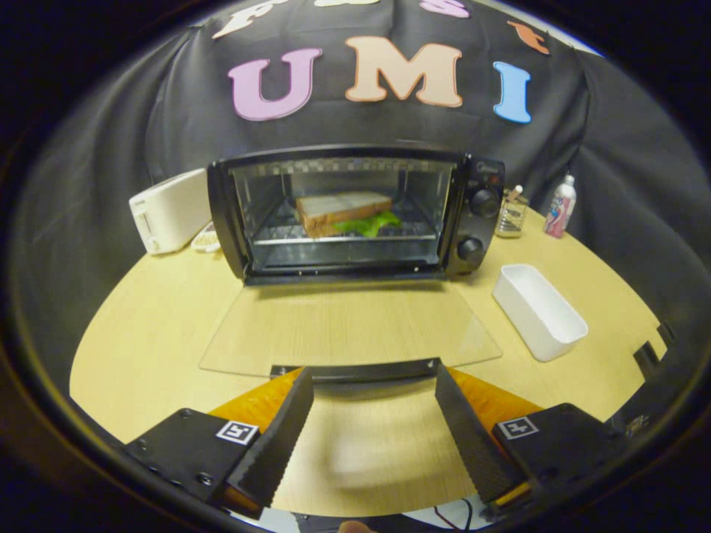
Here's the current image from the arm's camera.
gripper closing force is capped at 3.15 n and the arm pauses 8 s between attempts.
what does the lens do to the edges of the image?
dark, rounded fisheye edges
Judge whether the point at <506, 158> lies more than 1000 mm away from the camera. True or false?
false
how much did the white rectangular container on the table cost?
i can't tell its price from a photo.
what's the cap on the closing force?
the closing force is capped at 3.15 n.
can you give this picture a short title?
gripper facing an open oven
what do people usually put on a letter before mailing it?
a postage stamp
Along the viewing direction, how far away is the point at <254, 118>? I need it in millimetres. Answer in a sentence.
In this image, the depth of the point at <254, 118> is roughly 560 mm.
dist the point at <447, 391> to the toaster oven @ <355, 214>? I need it in millimetres. Answer in a sentence.
The point at <447, 391> and the toaster oven @ <355, 214> are 250 mm apart.
Does the toaster oven @ <355, 214> sit beyond the 200 mm mark from the camera? True or false?
true
